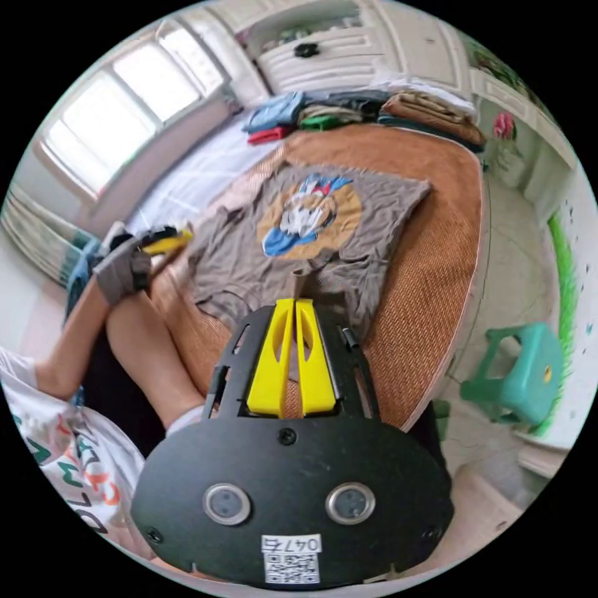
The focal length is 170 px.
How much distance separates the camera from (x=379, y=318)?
0.20 metres

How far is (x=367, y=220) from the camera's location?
25.3cm

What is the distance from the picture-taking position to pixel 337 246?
0.25 metres

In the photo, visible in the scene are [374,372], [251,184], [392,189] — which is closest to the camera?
[374,372]

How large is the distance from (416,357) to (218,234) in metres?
0.45

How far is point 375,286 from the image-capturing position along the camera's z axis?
8.06 inches

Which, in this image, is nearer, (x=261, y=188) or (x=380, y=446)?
(x=380, y=446)

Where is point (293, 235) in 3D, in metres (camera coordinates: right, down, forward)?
(-0.014, -0.114, 0.288)

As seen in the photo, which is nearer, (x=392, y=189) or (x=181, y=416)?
(x=181, y=416)

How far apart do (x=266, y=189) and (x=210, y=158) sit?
829 mm

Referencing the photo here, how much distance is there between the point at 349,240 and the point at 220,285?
0.761 ft

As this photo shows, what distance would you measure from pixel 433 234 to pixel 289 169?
1.275 ft

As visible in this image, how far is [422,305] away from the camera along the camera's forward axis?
0.622 feet

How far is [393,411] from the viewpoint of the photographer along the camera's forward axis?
156mm

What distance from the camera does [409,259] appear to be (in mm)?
214

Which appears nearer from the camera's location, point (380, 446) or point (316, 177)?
point (380, 446)

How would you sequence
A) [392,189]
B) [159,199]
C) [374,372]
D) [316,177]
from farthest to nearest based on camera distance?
[159,199] > [316,177] > [392,189] > [374,372]

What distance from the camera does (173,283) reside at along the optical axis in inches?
14.13

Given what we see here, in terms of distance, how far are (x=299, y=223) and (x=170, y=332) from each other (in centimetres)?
34.2

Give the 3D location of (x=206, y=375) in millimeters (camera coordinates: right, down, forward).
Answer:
(-150, 116, 241)

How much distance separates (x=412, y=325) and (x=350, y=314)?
79mm

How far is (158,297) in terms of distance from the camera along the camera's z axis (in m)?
0.36

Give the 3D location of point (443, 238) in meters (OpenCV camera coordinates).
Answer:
(0.225, -0.099, 0.210)
